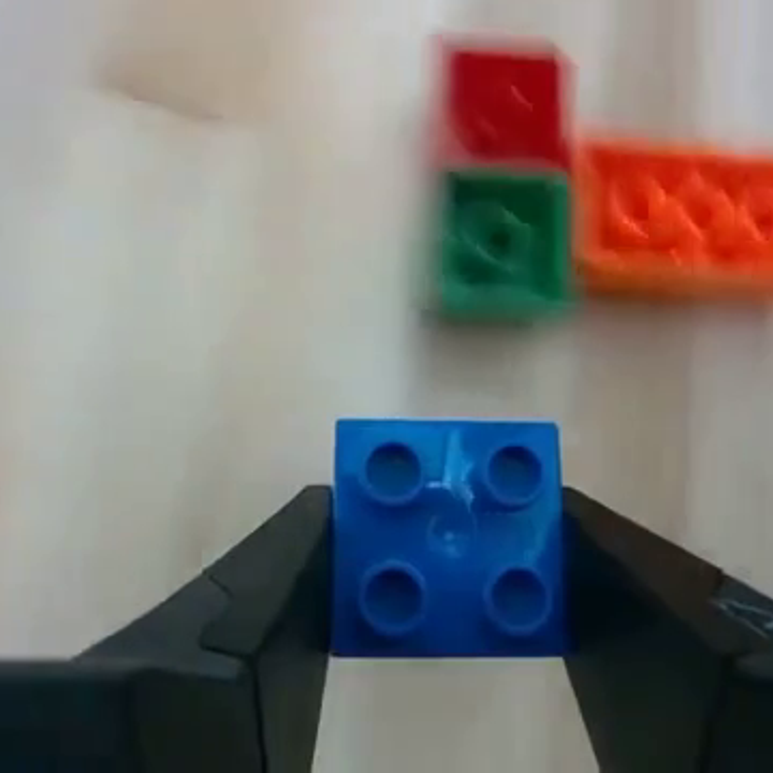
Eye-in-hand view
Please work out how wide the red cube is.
I'd estimate 3.0 centimetres.
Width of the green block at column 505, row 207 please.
The green block at column 505, row 207: about 2.9 centimetres.
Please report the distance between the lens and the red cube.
Estimated at 16.3 centimetres.
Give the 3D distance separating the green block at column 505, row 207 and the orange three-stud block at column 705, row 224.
Somewhere around 4.9 centimetres.
